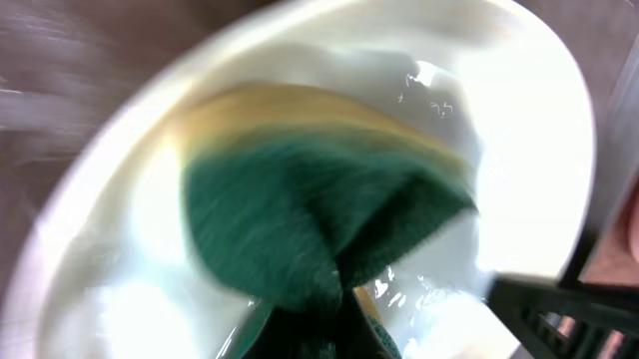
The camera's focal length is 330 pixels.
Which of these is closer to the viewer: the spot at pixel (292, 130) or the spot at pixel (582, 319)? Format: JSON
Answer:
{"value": "spot at pixel (292, 130)"}
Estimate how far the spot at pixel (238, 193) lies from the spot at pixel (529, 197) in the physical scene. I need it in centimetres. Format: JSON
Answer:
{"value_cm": 14.4}
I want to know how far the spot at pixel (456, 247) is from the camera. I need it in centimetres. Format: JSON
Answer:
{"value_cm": 15.6}
